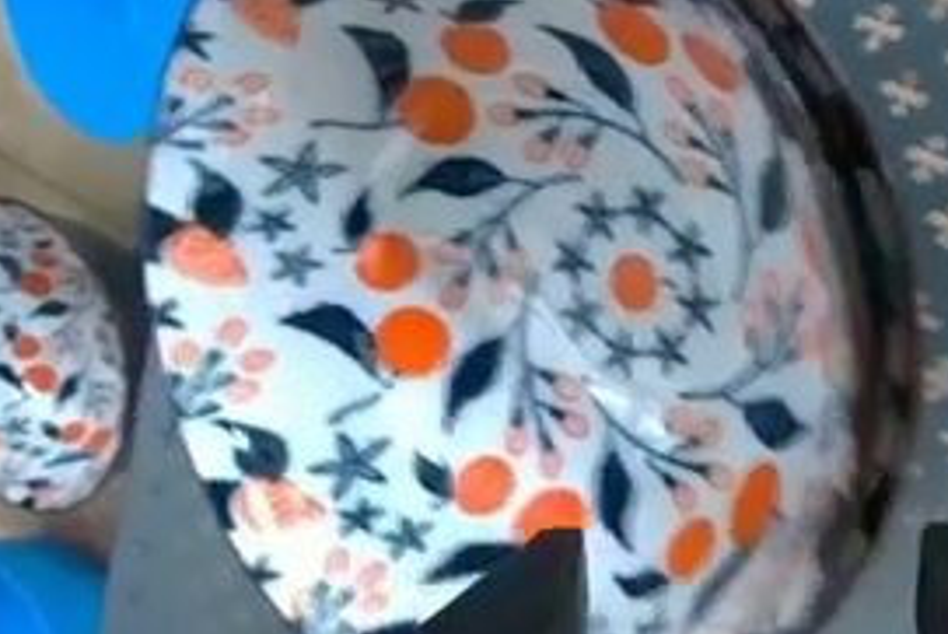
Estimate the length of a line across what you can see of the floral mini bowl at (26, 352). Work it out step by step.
Actual size ≈ 11.7 cm
Edge pixels: (24, 204), (24, 506)
Size in pixels = 506 - 204 = 302 px
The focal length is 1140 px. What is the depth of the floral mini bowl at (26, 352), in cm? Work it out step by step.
Distance = focal length * actual size / size in pixels = 1140 * 11.7 / 302 = 44.2 cm
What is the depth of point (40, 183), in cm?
48.3
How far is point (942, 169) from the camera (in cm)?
18.0
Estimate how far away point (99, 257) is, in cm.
42.5
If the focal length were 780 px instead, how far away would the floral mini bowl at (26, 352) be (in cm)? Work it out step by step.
Distance = focal length * actual size / size in pixels = 780 * 11.7 / 302 = 30.2 cm
